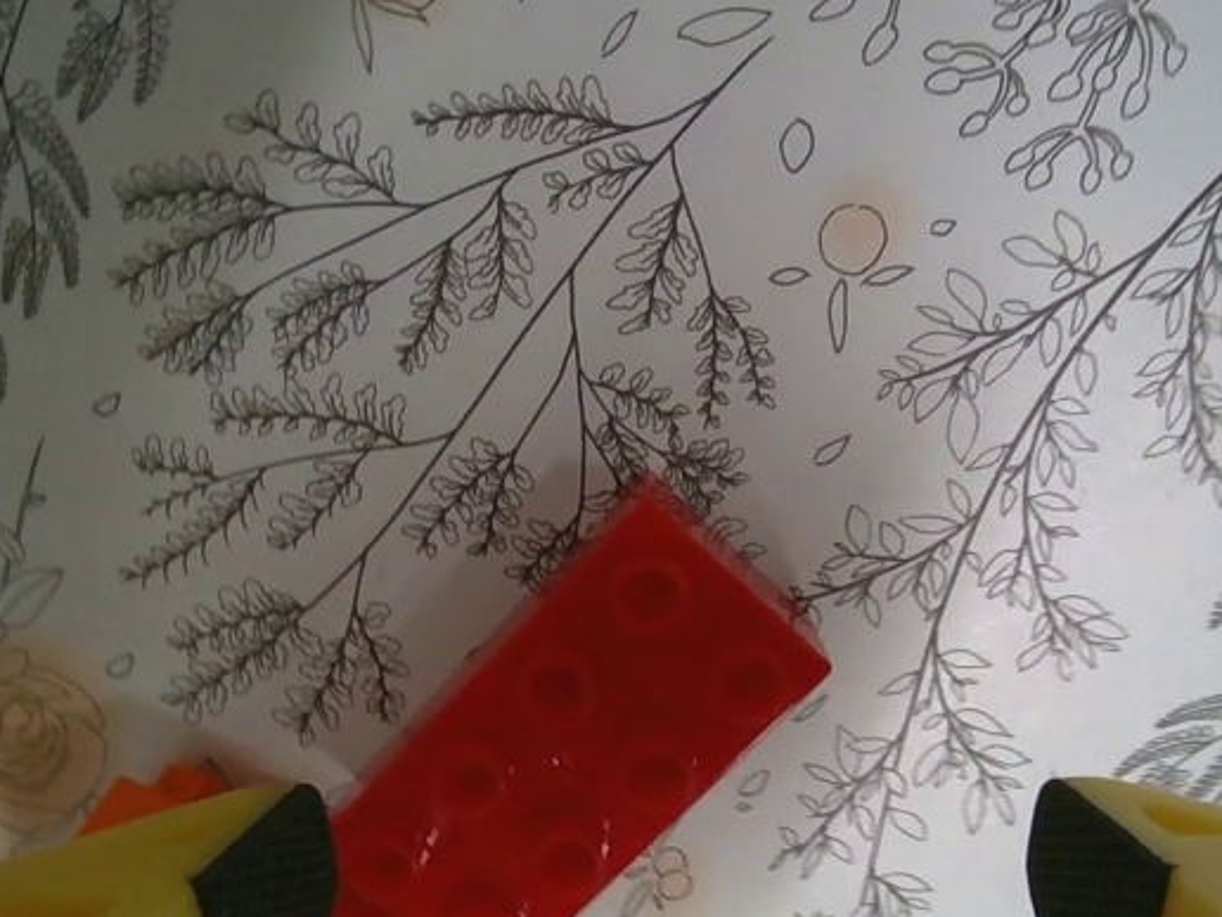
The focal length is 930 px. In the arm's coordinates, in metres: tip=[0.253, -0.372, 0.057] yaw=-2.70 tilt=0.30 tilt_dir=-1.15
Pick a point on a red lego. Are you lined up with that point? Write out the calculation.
Red lego: at (614, 697)
Going straight down, the gripper lands at: (677, 744)
Error right in the picture ≈ -0.007 m
Error up in the picture ≈ 0.006 m
Picture right, in the arm's axes = (cos(yaw), sin(yaw)) = (cos(-2.70), sin(-2.70)) = (-0.904, -0.427)
Picture up, in the arm's axes = (-sin(yaw), cos(yaw)) = (0.427, -0.904)
Move = error right * picture right + error up * picture up = -0.007 * (-0.904, -0.427) + 0.006 * (0.427, -0.904) = (0.009, -0.002) m
Goal = tip + move = (0.253, -0.372) + (0.009, -0.002) = (0.262, -0.374) m
Length of the move = sqrt(0.009^2 + (-0.002)^2) = 0.009 m
Lined up (within 0.02 m)? 0.009 < 0.02, so yes
